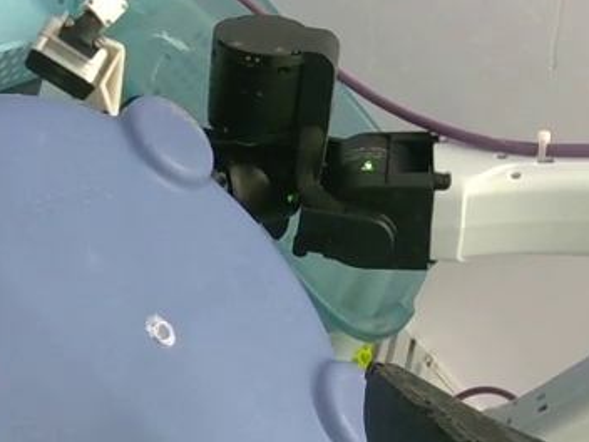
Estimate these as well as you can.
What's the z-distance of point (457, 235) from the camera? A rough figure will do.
42 cm
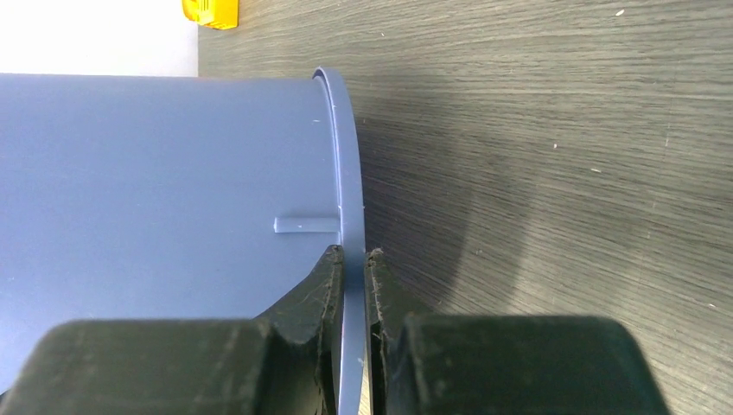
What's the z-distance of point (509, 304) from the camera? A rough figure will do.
20 cm
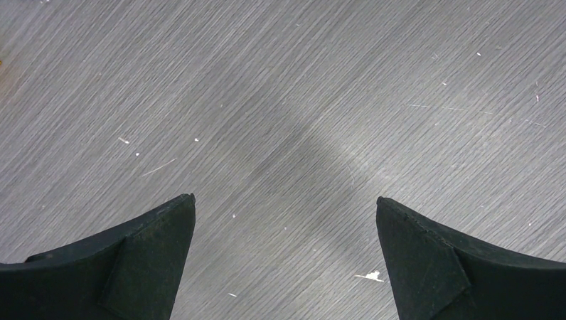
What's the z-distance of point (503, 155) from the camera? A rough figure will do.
24 cm
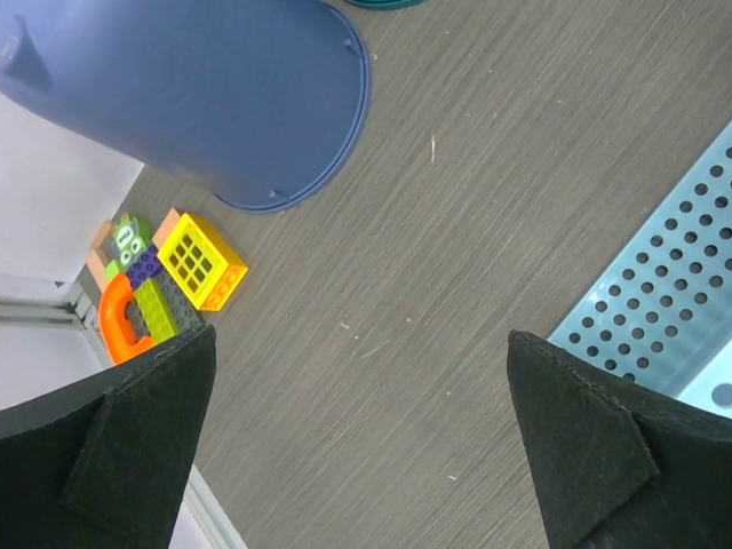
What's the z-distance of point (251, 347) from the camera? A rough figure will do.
53 cm
